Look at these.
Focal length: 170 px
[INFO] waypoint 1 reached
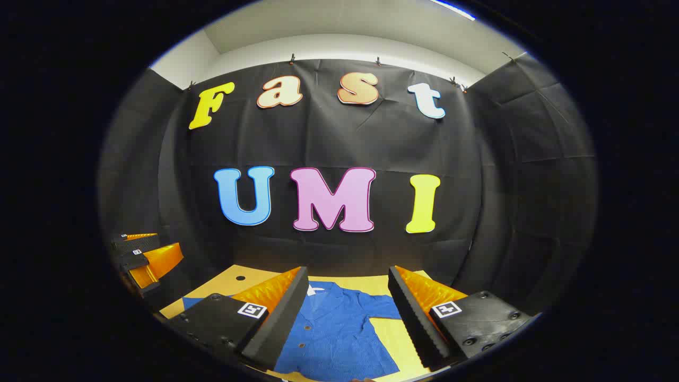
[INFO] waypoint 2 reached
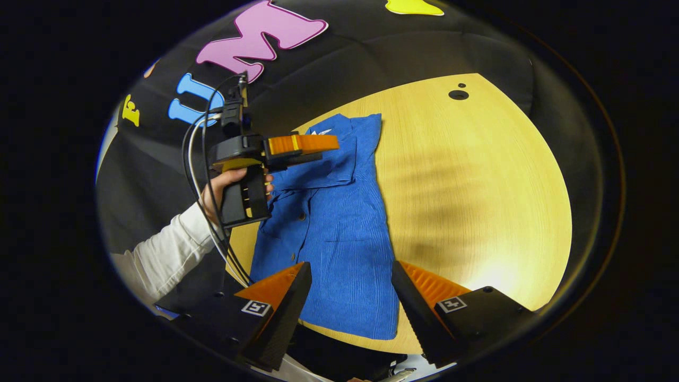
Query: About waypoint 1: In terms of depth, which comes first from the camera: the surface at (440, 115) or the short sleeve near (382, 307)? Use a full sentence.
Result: Of the surface at (440, 115) and the short sleeve near (382, 307), the camera is closer to the short sleeve near (382, 307).
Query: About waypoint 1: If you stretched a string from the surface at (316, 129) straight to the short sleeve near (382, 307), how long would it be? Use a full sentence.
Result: As the crow flies, the surface at (316, 129) to the short sleeve near (382, 307) is 907 mm.
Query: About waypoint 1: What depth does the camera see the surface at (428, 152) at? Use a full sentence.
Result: The picture puts the surface at (428, 152) at a depth of 737 mm.
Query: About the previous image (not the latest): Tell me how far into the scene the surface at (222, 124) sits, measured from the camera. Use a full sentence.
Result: In camera coordinates, the surface at (222, 124) has a depth of 671 mm.
